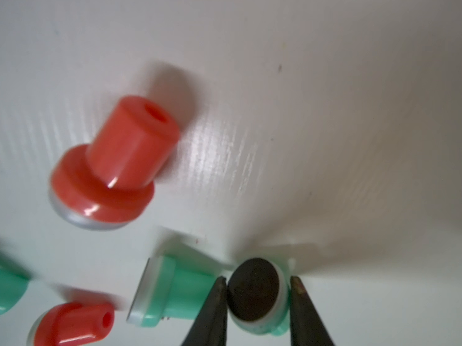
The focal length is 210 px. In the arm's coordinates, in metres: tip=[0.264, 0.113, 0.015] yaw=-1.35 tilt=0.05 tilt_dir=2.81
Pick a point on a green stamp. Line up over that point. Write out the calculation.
Green stamp: at (255, 293)
Spot straight below the gripper: (259, 291)
Offset right in the picture ≈ -0.002 m
Offset up in the picture ≈ 0.006 m
Picture right, in the arm's axes = (cos(yaw), sin(yaw)) = (cos(-1.35), sin(-1.35)) = (0.219, -0.976)
Picture up, in the arm's axes = (-sin(yaw), cos(yaw)) = (0.976, 0.219)
Move = offset right · picture right + offset up · picture up = -0.002 · (0.219, -0.976) + 0.006 · (0.976, 0.219) = (0.005, 0.003) m
New position = tip + move = (0.264, 0.113) + (0.005, 0.003) = (0.269, 0.116) m
Distance to move = √(0.005² + 0.003²) = 0.006 m
Lined up before the move (within 0.02 m)? 0.006 < 0.02, so yes
